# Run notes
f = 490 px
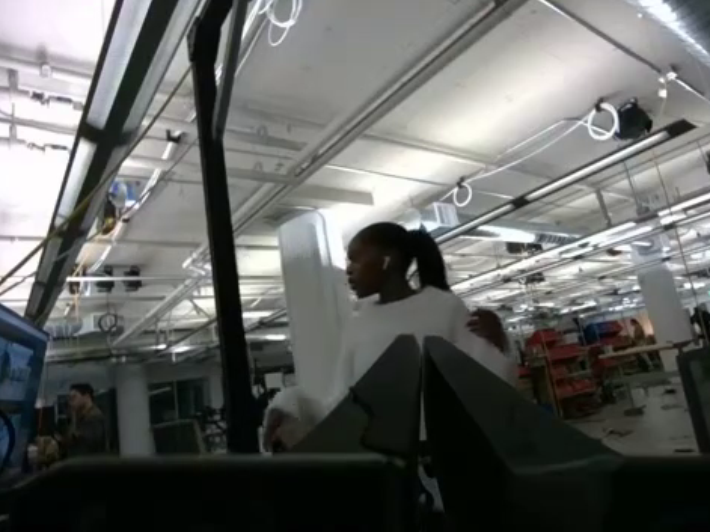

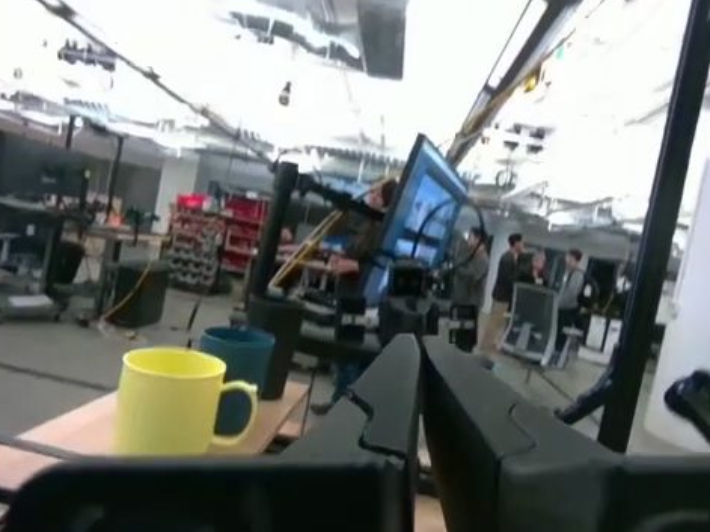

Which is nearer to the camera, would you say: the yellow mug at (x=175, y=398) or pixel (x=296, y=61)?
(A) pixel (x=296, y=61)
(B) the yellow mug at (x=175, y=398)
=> (B)
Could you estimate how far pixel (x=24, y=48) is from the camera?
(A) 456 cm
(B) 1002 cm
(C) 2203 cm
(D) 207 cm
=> (A)
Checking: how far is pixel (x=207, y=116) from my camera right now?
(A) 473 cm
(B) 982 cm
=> (A)
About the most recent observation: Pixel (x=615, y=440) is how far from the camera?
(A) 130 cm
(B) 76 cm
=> (B)
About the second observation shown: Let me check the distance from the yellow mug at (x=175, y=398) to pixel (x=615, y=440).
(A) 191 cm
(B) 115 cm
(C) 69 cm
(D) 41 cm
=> (C)
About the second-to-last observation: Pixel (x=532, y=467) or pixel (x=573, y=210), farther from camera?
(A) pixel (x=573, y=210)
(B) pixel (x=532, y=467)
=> (A)
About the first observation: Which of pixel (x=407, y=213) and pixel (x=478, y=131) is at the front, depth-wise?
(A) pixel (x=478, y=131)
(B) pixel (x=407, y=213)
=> (A)
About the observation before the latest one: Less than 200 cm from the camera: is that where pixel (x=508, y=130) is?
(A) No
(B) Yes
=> (A)
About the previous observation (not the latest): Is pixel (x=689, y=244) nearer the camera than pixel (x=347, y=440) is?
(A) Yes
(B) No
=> (B)
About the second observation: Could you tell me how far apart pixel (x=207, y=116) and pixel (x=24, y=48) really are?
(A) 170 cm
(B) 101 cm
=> (A)
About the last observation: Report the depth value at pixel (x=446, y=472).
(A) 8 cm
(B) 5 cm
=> (A)
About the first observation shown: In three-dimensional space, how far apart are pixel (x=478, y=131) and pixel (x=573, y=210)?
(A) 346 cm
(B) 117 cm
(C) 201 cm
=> (C)
